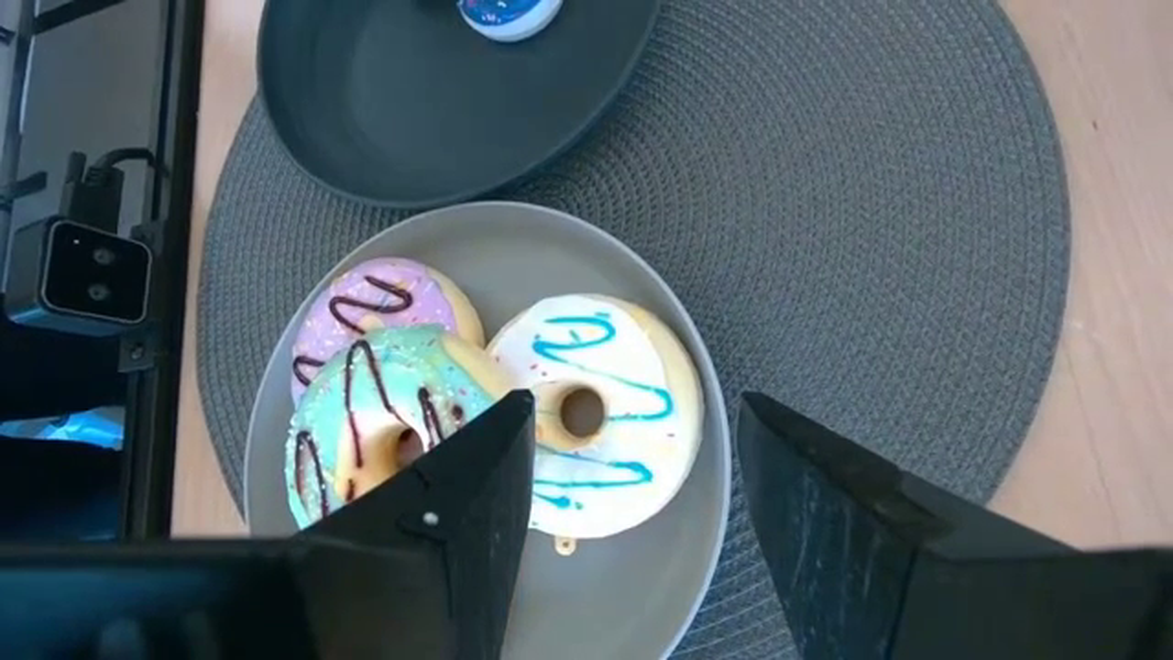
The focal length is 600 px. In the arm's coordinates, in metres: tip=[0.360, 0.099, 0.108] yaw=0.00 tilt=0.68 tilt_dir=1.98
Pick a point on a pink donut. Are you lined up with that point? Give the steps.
Pink donut: pixel (389, 294)
Spot straight below the gripper: (703, 455)
Error right in the image ~ -0.113 m
Error up in the image ~ 0.061 m
Image right, in the arm's axes = (cos(yaw), sin(yaw)) = (cos(0.00), sin(0.00)) = (1.000, 0.000)
Image up, in the arm's axes = (-sin(yaw), cos(yaw)) = (0.000, 1.000)
Move = error right * image right + error up * image up = -0.113 * (1.000, 0.000) + 0.061 * (0.000, 1.000) = (-0.113, 0.061) m
Goal = tip + move = (0.360, 0.099) + (-0.113, 0.061) = (0.247, 0.160) m
Length of the move = sqrt((-0.113)**2 + 0.061**2) = 0.128 m
Lined up (within 0.02 m)? 0.128 >= 0.02, so no
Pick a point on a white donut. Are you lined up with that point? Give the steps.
White donut: pixel (583, 345)
Spot straight below the gripper: (703, 455)
Error right in the image ~ -0.037 m
Error up in the image ~ 0.037 m
Image right, in the arm's axes = (cos(yaw), sin(yaw)) = (cos(0.00), sin(0.00)) = (1.000, 0.000)
Image up, in the arm's axes = (-sin(yaw), cos(yaw)) = (0.000, 1.000)
Move = error right * image right + error up * image up = -0.037 * (1.000, 0.000) + 0.037 * (0.000, 1.000) = (-0.037, 0.037) m
Goal = tip + move = (0.360, 0.099) + (-0.037, 0.037) = (0.323, 0.136) m
Length of the move = sqrt((-0.037)**2 + 0.037**2) = 0.052 m
Lined up (within 0.02 m)? 0.052 >= 0.02, so no
